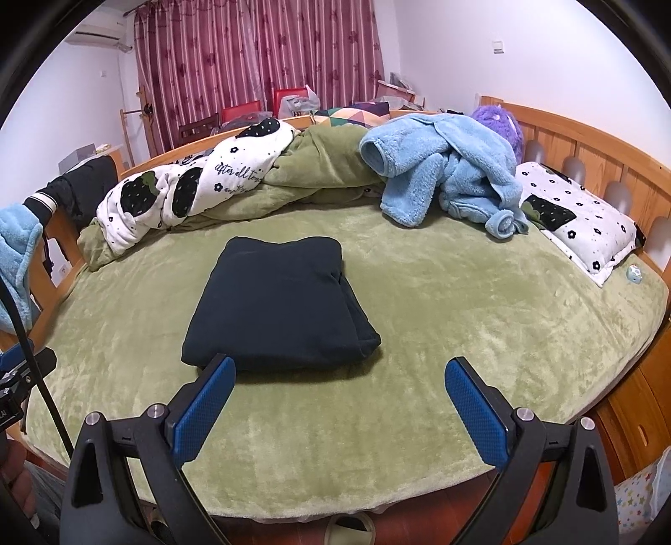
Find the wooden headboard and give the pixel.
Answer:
(587, 143)

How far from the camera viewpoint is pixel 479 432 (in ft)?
0.24

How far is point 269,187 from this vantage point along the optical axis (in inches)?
28.18

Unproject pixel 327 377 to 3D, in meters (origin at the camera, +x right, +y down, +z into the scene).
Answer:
(-0.018, 0.124, 0.335)

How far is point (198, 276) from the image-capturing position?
544mm

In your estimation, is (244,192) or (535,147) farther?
(535,147)

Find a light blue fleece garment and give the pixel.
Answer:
[445,172]

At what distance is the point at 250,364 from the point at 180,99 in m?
2.63

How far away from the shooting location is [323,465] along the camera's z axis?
244 millimetres

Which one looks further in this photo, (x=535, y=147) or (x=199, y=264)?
(x=535, y=147)

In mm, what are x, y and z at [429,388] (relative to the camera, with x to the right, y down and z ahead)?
(116, 134, 304)

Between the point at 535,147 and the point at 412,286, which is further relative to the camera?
the point at 535,147

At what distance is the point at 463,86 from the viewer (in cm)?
116.0

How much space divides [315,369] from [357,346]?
0.08 metres

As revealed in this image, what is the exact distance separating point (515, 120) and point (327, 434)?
1.42 meters

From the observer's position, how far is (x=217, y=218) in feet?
2.42

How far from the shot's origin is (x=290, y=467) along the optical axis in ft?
0.80

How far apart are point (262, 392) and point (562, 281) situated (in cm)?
63.0

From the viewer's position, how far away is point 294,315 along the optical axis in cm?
34.7

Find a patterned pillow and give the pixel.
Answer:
(579, 218)
